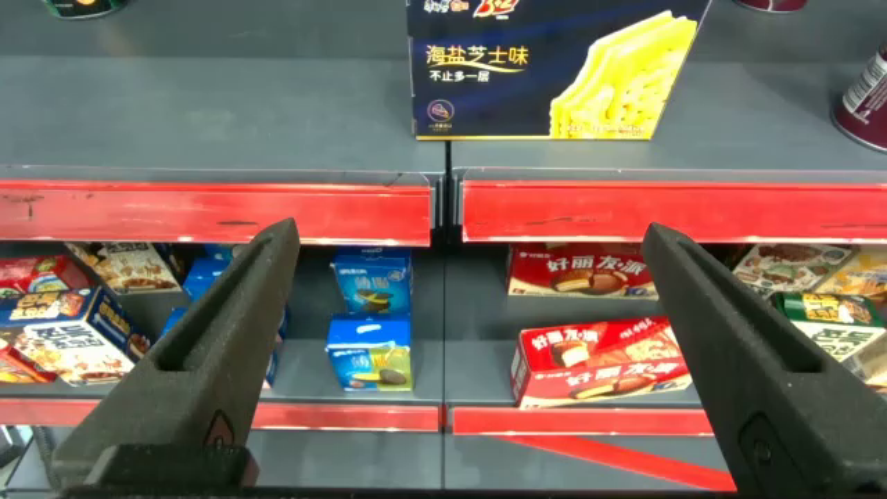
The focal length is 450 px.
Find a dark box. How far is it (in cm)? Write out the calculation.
Location: (556, 69)
Opposite edges: (410, 69), (679, 69)
Size in pixels = 679 - 410 = 269 px
Real size: about 14.9 cm
Depth = focal length * real size / size in pixels = 450 * 14.9 / 269 = 24.9 cm
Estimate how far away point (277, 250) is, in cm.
10.7
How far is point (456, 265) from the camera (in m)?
0.704
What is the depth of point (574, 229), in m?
0.277
